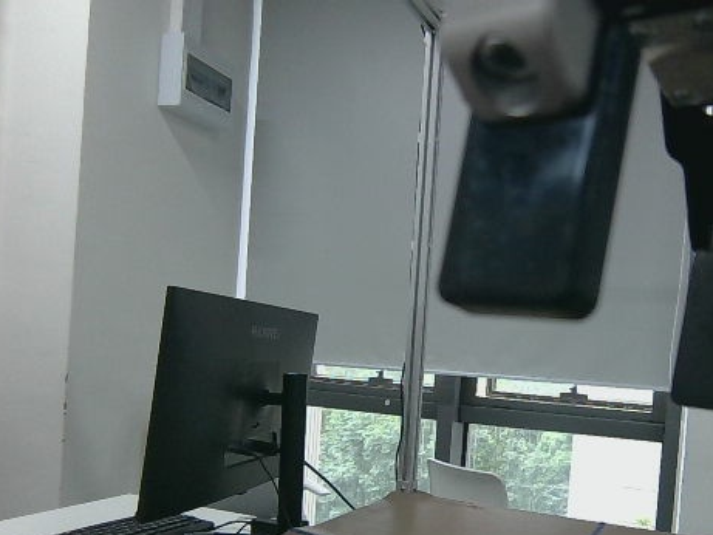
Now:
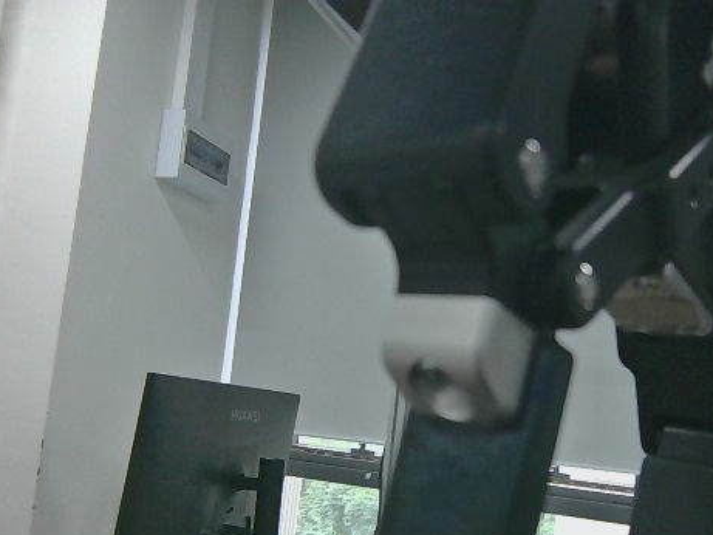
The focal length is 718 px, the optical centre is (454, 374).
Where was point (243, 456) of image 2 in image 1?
[266, 372]
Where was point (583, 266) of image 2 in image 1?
out of view
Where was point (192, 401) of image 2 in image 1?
[213, 314]
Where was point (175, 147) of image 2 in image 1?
[176, 73]
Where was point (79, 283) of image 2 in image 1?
[90, 217]
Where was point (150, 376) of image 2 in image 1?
[171, 289]
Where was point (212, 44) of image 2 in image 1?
out of view
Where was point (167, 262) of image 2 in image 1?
[176, 193]
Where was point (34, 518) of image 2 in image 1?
[65, 451]
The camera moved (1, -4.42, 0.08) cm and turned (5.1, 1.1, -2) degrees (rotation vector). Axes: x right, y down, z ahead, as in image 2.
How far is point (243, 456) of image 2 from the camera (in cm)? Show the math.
Match in image 1: (266, 372)
Lens distortion: small
With the camera's turn undone = (266, 372) rotated by (-5.1, -1.1, 2) degrees = (250, 429)
Parallax in y = 429 − 456 = -27 px
Pixels from centre = 429 − 374 = 55 px
Depth = (focal length × move down − pixels from centre × move ahead) / parallax = (718 × (-4.42) − 55 × 0.08) / (-27) = (-3173.56 − 4.4) / (-27) = -3177.96 / (-27) = 117.7 cm
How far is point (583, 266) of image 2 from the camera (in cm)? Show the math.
Match in image 1: out of view, so can't triangulate
Depth ≈ 9.4 cm
